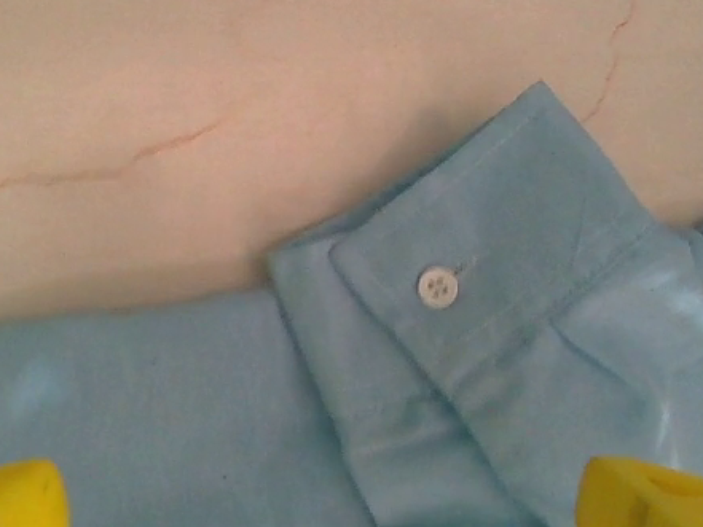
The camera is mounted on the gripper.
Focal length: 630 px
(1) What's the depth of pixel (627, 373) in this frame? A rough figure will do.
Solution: About 17 cm
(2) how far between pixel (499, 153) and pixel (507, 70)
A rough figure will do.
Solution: About 5 cm
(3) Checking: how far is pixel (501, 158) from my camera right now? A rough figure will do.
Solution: About 19 cm
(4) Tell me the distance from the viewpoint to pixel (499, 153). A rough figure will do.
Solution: About 19 cm
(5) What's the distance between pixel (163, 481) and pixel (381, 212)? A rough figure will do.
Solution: About 10 cm
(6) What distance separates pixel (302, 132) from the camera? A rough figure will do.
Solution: About 19 cm
